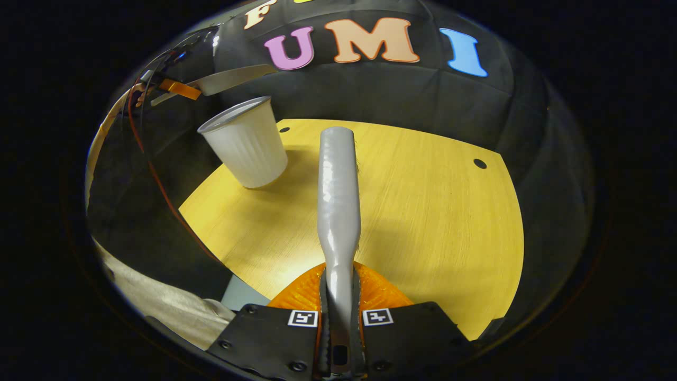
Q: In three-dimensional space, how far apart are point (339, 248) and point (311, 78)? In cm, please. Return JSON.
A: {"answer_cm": 70.6}
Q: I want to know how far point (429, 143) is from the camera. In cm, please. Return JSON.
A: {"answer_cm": 48.0}
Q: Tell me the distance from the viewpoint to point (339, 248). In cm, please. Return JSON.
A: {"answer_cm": 11.4}
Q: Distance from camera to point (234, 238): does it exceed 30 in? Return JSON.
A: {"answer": false}
